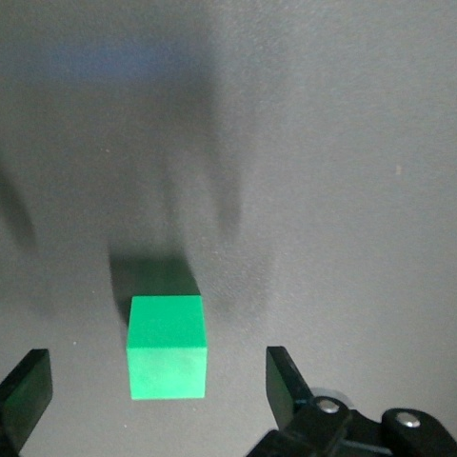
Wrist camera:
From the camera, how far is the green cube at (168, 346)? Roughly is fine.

Its depth is about 16 centimetres.

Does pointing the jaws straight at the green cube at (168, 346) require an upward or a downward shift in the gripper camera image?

Camera frame says up.

